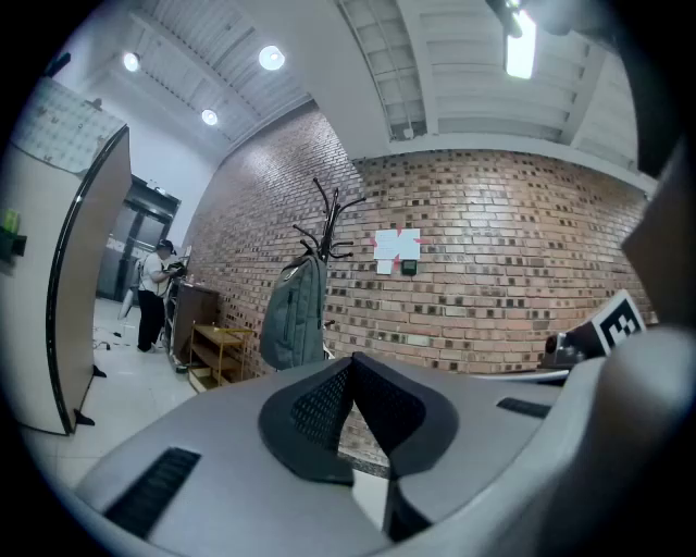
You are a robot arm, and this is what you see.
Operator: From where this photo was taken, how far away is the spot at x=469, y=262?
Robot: 79.3 cm.
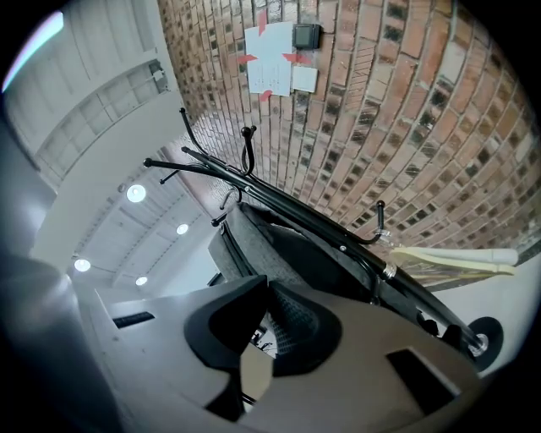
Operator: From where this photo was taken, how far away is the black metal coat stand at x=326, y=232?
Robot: 23.0 cm.
